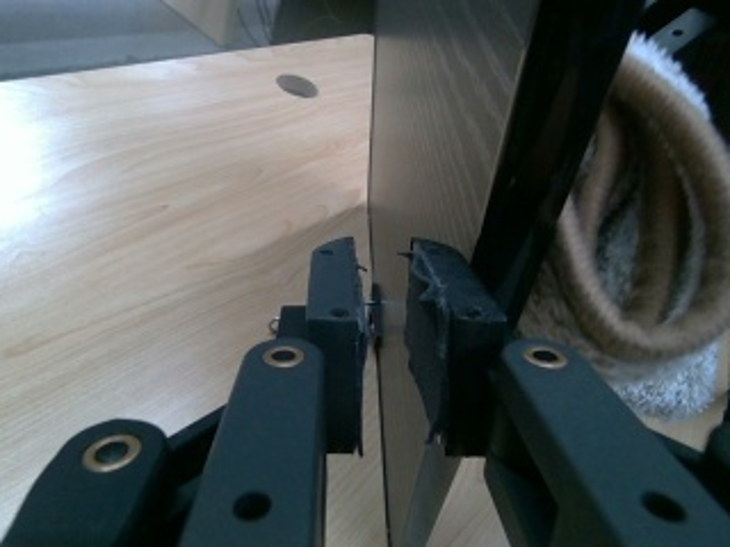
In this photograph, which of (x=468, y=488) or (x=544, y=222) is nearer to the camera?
(x=544, y=222)

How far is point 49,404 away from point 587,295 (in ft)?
0.828

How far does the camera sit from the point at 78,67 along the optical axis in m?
1.543

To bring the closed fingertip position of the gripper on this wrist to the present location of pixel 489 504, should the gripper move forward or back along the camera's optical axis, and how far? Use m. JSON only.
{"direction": "forward", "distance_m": 0.180}

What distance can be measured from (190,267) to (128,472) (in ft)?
0.956

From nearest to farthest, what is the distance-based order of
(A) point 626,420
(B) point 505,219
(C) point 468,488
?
(A) point 626,420 → (B) point 505,219 → (C) point 468,488

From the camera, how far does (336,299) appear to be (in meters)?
0.088

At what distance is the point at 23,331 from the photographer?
0.259 m

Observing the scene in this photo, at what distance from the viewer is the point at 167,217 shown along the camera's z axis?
35.3cm

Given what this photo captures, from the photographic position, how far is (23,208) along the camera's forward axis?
31.2 cm

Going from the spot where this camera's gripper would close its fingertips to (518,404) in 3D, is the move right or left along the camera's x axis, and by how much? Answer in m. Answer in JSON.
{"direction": "right", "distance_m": 0.019}

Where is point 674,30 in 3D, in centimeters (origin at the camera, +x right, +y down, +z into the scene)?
(9.4, -7.4, 15.7)

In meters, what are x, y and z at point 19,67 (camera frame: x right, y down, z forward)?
(-1.058, -0.633, 1.437)

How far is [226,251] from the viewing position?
351 millimetres

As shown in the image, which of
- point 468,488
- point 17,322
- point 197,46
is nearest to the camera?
point 17,322

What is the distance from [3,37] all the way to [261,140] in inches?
62.43

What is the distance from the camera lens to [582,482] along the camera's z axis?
5.4cm

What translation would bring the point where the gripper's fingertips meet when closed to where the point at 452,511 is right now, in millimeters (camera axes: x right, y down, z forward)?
(47, 133, 170)

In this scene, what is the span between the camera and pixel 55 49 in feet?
5.137

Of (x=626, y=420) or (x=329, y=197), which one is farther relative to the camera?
(x=329, y=197)

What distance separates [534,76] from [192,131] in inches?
16.40

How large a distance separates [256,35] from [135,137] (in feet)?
6.381

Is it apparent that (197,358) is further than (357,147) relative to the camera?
No

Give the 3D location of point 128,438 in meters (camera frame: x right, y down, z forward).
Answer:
(-0.030, 0.021, 0.060)

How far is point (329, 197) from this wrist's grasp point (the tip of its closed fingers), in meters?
0.334

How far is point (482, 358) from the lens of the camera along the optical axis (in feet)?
0.263

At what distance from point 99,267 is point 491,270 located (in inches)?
11.23
